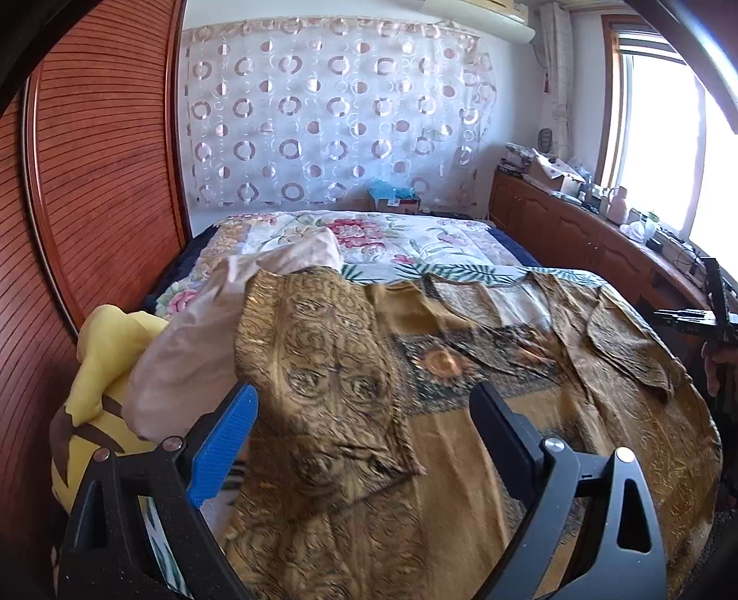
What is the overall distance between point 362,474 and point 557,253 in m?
1.79

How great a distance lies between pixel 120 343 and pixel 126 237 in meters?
0.54

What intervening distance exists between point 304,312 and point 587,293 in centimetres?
44.2

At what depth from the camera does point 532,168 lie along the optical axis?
4.943 feet

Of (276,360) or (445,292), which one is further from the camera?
(445,292)

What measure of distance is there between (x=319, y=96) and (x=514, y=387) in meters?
1.95

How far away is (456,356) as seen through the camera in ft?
0.80

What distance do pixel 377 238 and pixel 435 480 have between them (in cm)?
104.7

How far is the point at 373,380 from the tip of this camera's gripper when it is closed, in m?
0.07

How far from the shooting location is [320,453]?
0.476 ft

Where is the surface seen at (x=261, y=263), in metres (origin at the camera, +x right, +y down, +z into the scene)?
(-0.102, -0.048, 0.277)

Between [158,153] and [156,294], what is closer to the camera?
[156,294]

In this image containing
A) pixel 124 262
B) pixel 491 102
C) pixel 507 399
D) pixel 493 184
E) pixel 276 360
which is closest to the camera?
pixel 276 360

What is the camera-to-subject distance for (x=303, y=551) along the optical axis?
11.6cm

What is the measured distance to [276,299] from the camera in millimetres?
227

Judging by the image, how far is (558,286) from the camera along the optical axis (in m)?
0.35

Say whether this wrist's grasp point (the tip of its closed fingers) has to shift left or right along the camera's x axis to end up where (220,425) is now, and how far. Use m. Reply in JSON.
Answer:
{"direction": "left", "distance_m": 0.045}

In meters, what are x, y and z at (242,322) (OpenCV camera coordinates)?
(-0.084, 0.008, 0.191)

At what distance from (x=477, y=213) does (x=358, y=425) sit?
2.31 meters

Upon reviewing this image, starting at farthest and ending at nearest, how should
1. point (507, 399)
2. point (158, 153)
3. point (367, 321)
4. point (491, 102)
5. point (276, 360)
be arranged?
1. point (491, 102)
2. point (158, 153)
3. point (367, 321)
4. point (507, 399)
5. point (276, 360)

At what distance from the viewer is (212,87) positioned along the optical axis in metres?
1.24

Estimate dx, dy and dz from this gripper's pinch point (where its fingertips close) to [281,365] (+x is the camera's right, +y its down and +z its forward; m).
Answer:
(-0.052, 0.001, 0.049)

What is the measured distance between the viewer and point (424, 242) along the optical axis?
113.4cm

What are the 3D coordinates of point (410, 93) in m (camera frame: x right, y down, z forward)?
(0.333, -1.473, 1.498)

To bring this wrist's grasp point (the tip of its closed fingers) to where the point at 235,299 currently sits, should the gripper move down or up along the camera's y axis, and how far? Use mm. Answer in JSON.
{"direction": "up", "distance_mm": 45}

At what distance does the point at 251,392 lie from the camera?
0.10 meters
